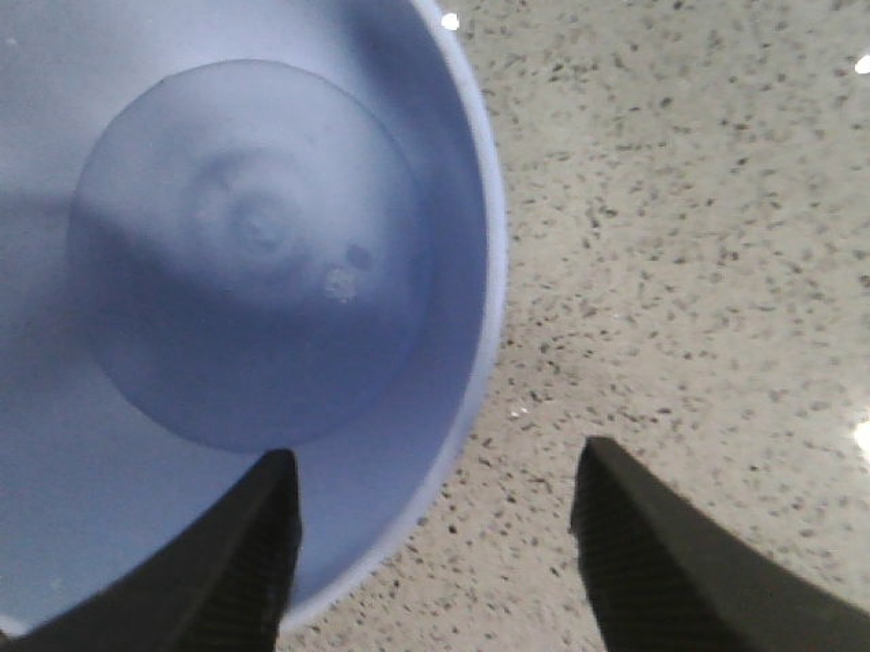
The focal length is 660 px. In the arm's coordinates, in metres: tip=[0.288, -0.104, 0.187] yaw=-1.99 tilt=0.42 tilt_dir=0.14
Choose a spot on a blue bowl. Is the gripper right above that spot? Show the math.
Blue bowl: at (252, 207)
Where the gripper would land: (444, 492)
Gap right in the picture: about -0.068 m
Gap up in the picture: about 0.063 m
Picture right, in the arm's axes = (cos(yaw), sin(yaw)) = (cos(-1.99), sin(-1.99)) = (-0.407, -0.913)
Picture up, in the arm's axes = (-sin(yaw), cos(yaw)) = (0.913, -0.407)
Move = gap right * picture right + gap up * picture up = -0.068 * (-0.407, -0.913) + 0.063 * (0.913, -0.407) = (0.085, 0.036) m
Target = tip + move = (0.288, -0.104) + (0.085, 0.036) = (0.373, -0.068) m
Distance to move = sqrt(0.085^2 + 0.036^2) = 0.092 m
Lined up (within 0.02 m)? 0.092 >= 0.02, so no
